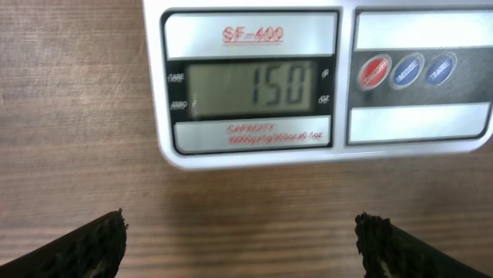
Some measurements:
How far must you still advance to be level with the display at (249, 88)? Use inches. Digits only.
1.1
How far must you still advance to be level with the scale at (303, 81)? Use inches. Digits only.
1.2
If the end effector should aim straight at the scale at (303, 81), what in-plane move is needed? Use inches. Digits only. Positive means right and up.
[0.9, 1.9]
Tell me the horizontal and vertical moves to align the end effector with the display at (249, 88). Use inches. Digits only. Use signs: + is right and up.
[0.1, 1.8]
